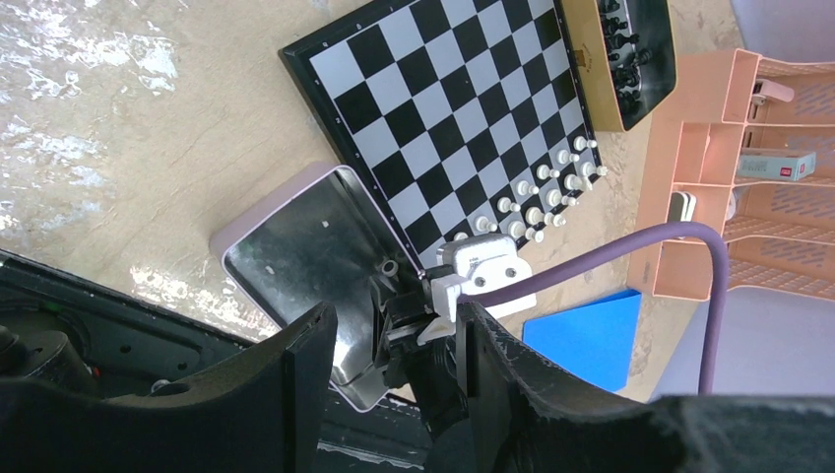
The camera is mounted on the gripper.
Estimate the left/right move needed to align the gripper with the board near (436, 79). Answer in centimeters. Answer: 1.9 centimeters right
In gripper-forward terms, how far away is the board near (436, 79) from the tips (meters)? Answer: around 0.270 meters
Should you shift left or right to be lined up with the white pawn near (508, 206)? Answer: right
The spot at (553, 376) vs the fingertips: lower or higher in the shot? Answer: lower
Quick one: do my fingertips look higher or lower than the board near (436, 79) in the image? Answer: lower
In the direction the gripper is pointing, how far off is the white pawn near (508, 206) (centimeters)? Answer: around 24.2 centimeters
